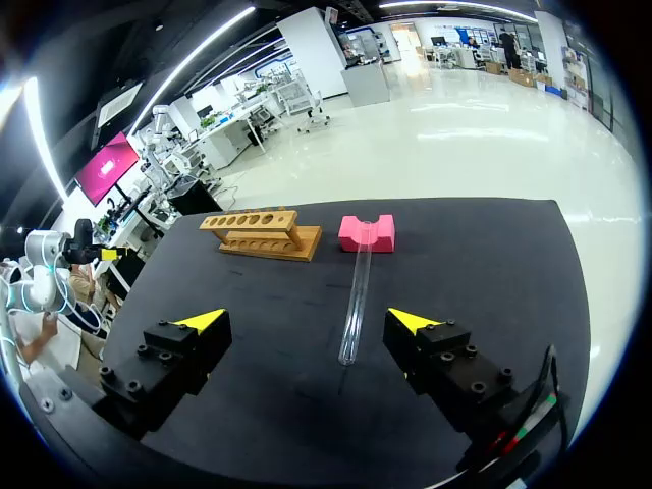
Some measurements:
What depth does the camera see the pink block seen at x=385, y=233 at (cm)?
28.7 centimeters.
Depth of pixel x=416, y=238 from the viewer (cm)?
30.4 centimeters.
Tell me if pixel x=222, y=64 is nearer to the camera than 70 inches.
No.
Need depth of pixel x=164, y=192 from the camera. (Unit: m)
2.478 meters.
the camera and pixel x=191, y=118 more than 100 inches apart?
Yes.
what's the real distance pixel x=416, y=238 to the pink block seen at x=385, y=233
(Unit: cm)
6.0 centimeters.
